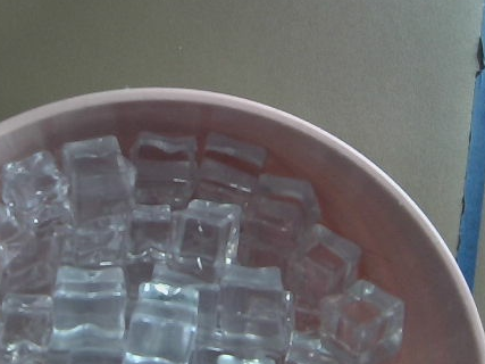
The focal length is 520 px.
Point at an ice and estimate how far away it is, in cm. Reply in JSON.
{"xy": [361, 321], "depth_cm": 19.3}
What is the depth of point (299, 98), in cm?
25.1
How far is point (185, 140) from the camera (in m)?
0.195
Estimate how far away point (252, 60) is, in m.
0.249
